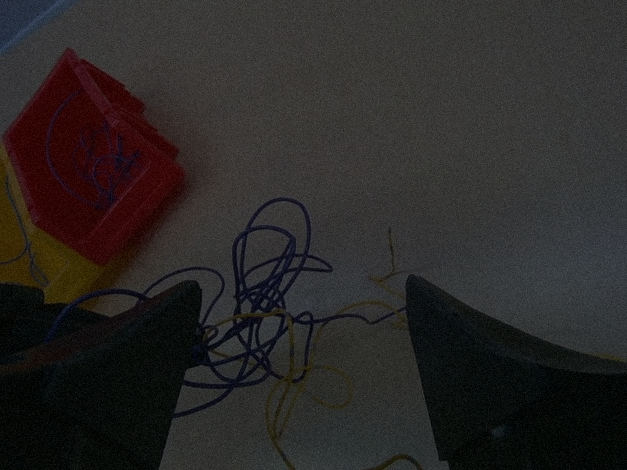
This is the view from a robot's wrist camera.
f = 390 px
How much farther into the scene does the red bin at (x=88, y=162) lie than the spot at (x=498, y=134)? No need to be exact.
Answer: 0.19 meters.
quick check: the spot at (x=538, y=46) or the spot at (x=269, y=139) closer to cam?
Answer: The spot at (x=538, y=46).
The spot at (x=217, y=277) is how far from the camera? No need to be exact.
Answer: That's 0.33 meters.
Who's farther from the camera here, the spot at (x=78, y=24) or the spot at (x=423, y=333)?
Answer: It would be the spot at (x=78, y=24).
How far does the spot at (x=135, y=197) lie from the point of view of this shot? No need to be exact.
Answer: It's about 0.34 meters away.
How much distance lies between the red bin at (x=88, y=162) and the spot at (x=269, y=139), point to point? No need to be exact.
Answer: I get 0.25 meters.
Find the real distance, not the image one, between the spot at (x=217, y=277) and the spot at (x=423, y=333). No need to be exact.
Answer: That's roughly 0.23 meters.
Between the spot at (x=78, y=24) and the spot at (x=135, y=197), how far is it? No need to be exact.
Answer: It's about 0.38 meters.
